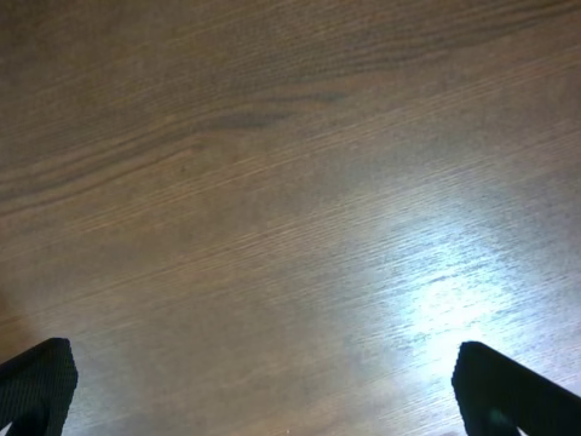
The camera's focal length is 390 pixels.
Between point (565, 315) and point (18, 196), the more distant from the lens is point (565, 315).
Between point (102, 417) and point (45, 99), the one lying at greater depth is point (102, 417).
The range from the camera to point (444, 279) is 308 mm.
The estimated depth of point (453, 366) from the camera is 329 mm.
In this image, the depth of point (563, 340) is roughly 334 mm.
